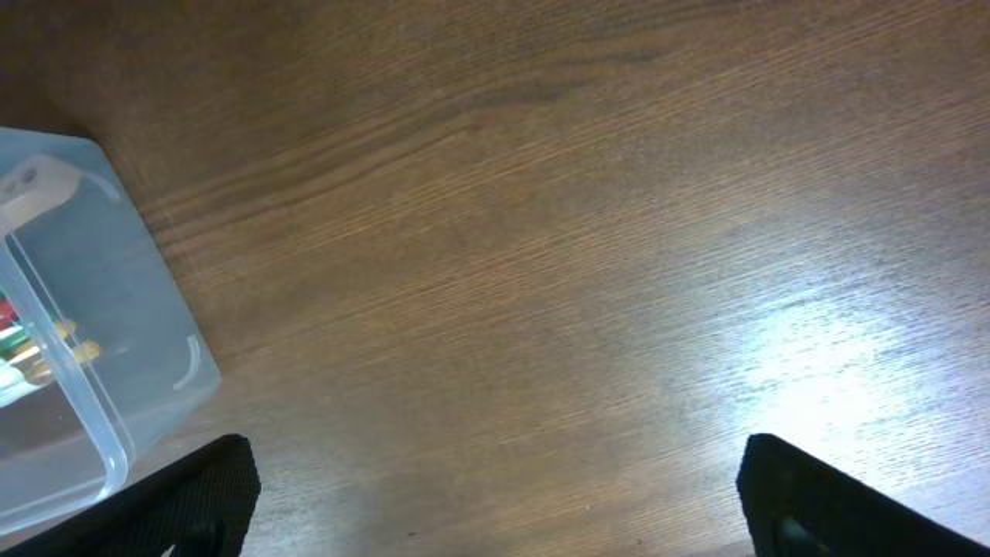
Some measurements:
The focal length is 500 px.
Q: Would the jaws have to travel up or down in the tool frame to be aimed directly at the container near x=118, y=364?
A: It's down in the gripper's frame.
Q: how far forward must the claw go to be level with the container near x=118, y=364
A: The container near x=118, y=364: 129 mm.
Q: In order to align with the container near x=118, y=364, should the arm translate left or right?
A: Left, no doubt.
